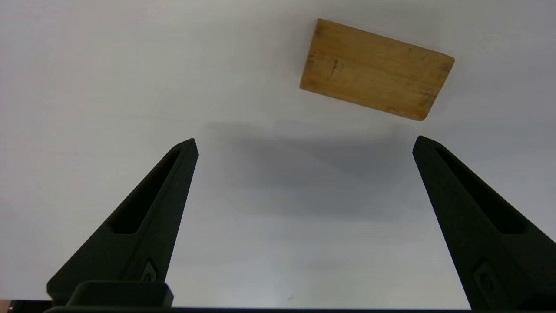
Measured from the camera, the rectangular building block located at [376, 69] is 0.134 metres away.
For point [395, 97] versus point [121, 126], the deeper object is point [121, 126].
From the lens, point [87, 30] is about 0.149 metres away.
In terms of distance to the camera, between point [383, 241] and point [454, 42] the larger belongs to point [383, 241].
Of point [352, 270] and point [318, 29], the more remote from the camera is point [352, 270].
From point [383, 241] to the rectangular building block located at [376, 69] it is 0.123 metres.
